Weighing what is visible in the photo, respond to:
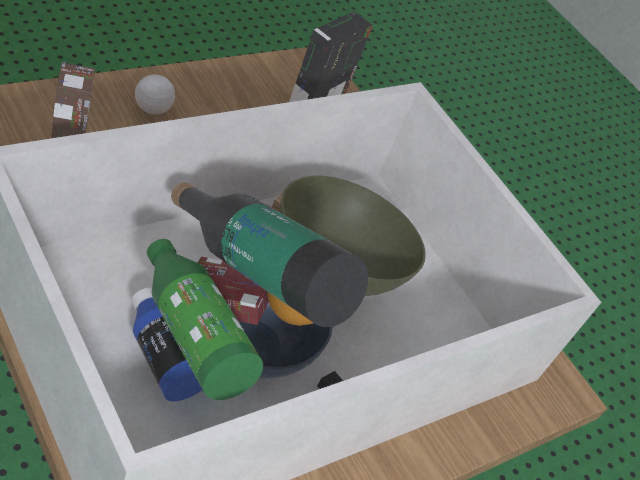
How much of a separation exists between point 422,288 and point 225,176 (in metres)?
0.307

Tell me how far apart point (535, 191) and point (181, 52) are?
4.043 ft

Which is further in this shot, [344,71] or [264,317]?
[344,71]

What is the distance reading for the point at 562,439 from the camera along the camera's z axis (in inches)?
94.05

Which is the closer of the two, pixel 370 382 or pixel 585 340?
pixel 370 382

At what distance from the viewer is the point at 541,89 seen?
3.453 metres

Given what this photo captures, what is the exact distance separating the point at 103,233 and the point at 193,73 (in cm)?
37.0

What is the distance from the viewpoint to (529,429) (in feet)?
3.816

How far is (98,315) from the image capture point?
108.7cm

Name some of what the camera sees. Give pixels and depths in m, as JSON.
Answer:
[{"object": "ball", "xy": [155, 94], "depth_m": 1.305}, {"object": "bowl", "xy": [358, 227], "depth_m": 1.234}]

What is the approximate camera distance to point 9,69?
2704 mm

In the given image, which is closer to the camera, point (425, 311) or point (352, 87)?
point (425, 311)

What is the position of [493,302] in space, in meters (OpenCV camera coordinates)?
(0.231, 0.083, 1.240)

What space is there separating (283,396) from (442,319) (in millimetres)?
268

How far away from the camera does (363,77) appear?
3.180 meters

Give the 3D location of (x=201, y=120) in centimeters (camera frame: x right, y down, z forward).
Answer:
(-14.1, -14.3, 111.0)

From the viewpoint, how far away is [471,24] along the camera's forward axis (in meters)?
3.616

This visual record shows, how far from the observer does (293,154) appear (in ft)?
4.090
